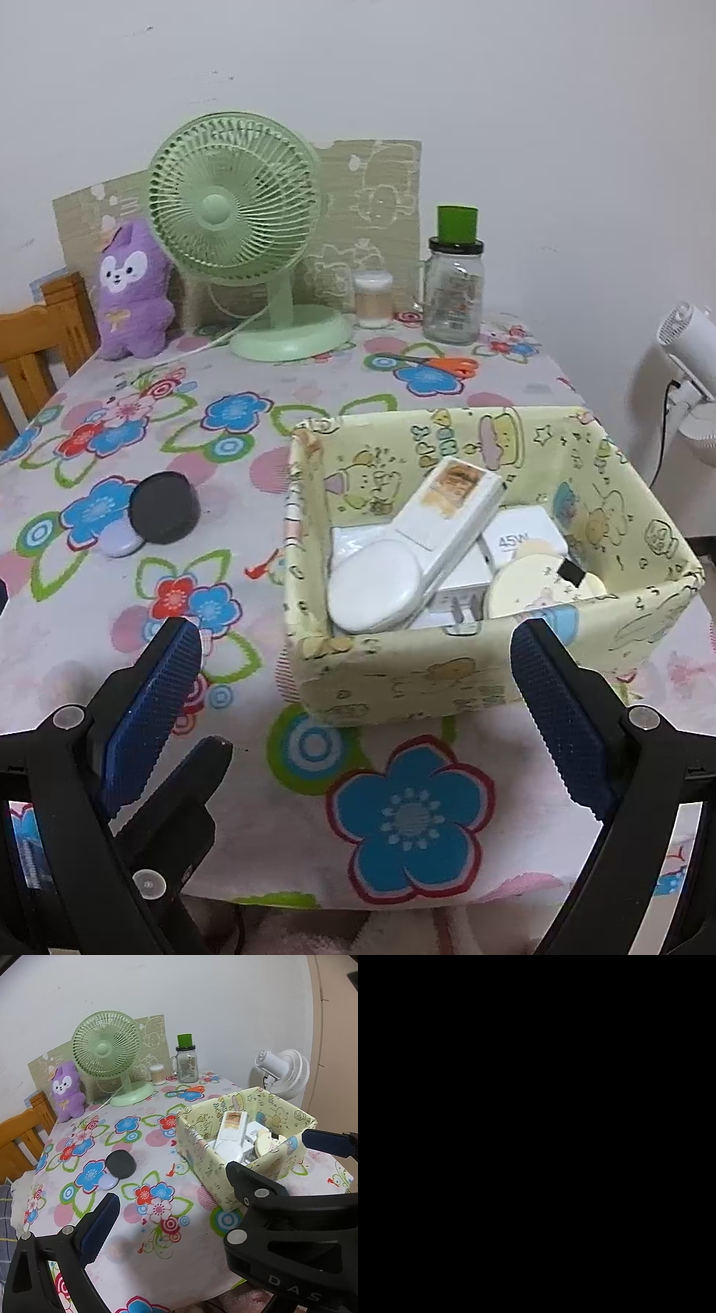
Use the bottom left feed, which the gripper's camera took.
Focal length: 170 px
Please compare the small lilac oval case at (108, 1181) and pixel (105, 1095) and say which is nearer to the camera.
The nearer one is the small lilac oval case at (108, 1181).

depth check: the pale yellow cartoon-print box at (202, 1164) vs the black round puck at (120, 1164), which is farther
That's the black round puck.

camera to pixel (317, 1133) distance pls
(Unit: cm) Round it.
Its depth is about 11 centimetres.

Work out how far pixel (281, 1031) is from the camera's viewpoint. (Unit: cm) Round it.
Roughly 74 centimetres.

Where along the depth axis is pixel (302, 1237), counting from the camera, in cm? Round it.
That's 4 centimetres.

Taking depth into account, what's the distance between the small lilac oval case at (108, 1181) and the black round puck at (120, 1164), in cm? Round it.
Straight line: 4 centimetres.

